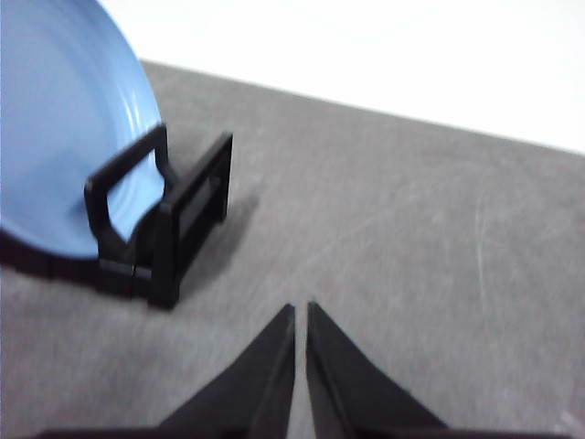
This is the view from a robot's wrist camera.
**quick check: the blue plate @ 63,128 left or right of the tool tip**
Left.

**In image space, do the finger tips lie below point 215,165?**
Yes.

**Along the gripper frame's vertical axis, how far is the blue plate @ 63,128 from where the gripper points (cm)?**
2.5 centimetres up.

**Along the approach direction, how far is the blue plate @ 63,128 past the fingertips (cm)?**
About 19.5 centimetres.

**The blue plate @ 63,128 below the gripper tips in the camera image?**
No.

